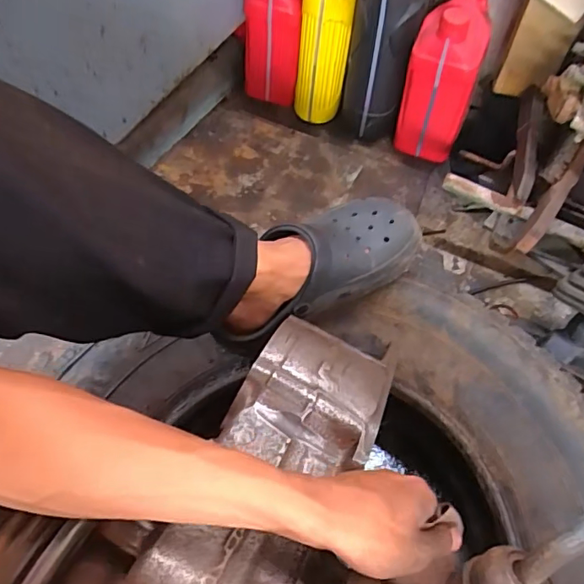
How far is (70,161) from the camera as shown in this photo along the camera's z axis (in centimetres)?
32.4

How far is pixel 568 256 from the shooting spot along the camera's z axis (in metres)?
0.85

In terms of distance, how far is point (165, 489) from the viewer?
31.1cm

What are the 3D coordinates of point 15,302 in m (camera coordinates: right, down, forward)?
(-0.185, 0.007, 0.338)

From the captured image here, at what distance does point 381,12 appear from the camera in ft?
2.67

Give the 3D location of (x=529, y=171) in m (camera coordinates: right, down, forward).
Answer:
(0.359, -0.182, 0.754)

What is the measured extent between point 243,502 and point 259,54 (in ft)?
2.90

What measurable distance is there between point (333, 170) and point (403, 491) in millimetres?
722

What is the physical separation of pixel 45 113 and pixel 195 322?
0.23m

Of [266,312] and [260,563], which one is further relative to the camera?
[266,312]

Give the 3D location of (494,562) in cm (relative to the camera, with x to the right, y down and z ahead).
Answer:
(14.5, 19.3, 36.5)

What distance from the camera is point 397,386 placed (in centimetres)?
61.0

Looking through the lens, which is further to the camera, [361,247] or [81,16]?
[81,16]

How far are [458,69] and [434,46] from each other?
0.178 feet

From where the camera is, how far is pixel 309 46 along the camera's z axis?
0.91 meters

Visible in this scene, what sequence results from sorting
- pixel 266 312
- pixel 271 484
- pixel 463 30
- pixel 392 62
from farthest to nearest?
pixel 392 62
pixel 463 30
pixel 266 312
pixel 271 484

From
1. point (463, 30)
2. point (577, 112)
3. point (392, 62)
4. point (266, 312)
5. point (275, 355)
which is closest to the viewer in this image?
point (275, 355)

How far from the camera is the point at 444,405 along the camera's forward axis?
0.59 m

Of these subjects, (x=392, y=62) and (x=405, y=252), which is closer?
(x=405, y=252)

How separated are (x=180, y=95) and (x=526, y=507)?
3.035 feet

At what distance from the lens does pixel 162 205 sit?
1.273 ft

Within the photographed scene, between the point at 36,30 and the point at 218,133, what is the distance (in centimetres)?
43.3

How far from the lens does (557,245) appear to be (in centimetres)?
85.9
